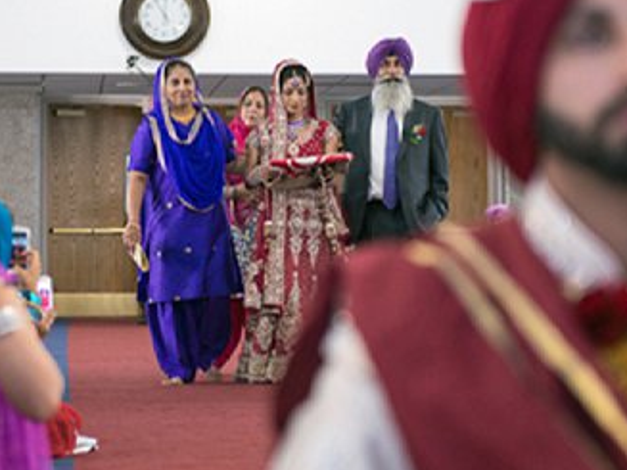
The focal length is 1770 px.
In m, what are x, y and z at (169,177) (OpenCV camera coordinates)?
(-0.64, -0.26, 7.91)

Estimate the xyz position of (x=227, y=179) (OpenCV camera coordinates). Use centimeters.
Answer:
(-44, -28, 896)

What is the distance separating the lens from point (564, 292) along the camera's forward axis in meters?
1.28

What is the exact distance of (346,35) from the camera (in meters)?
13.1

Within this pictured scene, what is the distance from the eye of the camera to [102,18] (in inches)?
508

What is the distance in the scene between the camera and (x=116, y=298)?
1528cm

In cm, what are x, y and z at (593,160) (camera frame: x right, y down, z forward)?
(20, -5, 125)

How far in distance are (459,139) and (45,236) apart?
3674 mm

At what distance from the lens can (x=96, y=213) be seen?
15.1 m

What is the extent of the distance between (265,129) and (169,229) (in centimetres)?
62

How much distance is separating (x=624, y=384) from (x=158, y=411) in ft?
18.3

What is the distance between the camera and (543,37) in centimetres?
127

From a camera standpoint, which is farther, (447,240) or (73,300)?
(73,300)

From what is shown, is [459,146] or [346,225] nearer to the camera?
[346,225]

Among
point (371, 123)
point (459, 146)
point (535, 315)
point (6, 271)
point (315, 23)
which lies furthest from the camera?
point (459, 146)

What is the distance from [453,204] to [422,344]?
14.5m

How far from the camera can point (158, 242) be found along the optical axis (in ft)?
26.2

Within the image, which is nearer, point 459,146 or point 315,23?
point 315,23

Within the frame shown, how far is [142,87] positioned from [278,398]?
13.0 m

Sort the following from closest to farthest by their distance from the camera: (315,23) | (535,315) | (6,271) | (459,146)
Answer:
(535,315) < (6,271) < (315,23) < (459,146)

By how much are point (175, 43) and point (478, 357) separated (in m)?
11.8

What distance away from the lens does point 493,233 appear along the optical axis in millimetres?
1323

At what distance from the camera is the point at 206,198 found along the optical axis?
800 centimetres
